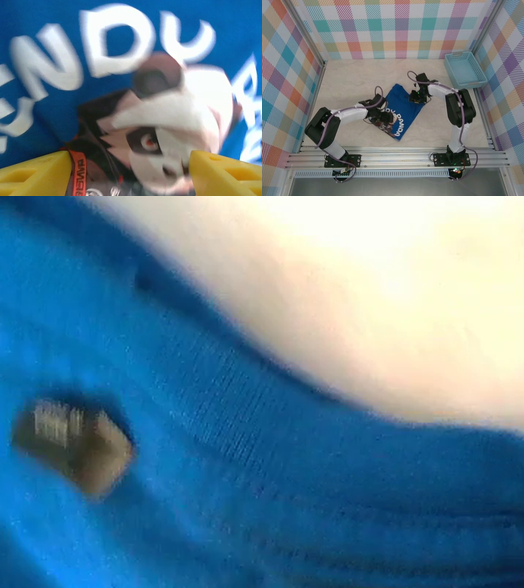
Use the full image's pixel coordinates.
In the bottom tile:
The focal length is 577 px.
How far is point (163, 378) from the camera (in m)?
0.096
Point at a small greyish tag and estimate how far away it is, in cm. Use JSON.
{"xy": [72, 446], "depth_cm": 10.5}
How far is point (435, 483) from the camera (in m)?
0.088
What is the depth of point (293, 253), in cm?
9.5
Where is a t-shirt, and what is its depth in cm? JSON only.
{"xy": [310, 508], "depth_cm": 9.3}
